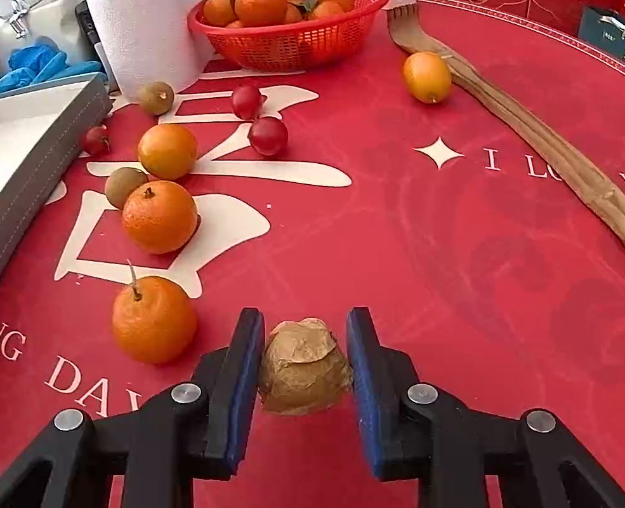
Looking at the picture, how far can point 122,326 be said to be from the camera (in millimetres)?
137

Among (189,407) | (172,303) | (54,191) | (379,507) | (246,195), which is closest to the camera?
(189,407)

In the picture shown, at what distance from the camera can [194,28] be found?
25.4 cm

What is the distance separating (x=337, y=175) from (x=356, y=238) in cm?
4.5

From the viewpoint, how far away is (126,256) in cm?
19.1

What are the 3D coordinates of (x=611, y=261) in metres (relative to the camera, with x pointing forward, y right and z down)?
(0.159, 0.153, 0.008)

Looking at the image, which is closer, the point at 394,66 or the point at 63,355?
the point at 63,355

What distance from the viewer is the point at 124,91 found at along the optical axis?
28.2 centimetres

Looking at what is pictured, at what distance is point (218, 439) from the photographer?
0.069m

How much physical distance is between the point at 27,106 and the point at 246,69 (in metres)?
0.224

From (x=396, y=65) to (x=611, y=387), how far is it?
10.49 inches

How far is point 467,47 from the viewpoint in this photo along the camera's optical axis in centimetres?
29.3

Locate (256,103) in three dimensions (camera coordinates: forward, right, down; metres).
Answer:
(0.241, -0.037, -0.098)

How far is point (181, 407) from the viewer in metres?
0.074

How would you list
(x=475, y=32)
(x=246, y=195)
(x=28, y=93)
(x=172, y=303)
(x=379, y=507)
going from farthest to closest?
1. (x=475, y=32)
2. (x=28, y=93)
3. (x=246, y=195)
4. (x=172, y=303)
5. (x=379, y=507)

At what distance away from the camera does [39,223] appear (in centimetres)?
21.5

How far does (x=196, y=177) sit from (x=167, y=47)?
0.413ft

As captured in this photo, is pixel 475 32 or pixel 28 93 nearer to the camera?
pixel 28 93

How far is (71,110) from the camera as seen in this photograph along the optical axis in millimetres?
230

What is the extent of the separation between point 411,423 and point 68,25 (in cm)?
41.7

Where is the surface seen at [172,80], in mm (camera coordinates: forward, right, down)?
(278, -113, -137)

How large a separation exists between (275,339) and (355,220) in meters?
0.097

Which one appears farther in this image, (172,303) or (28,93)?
(28,93)
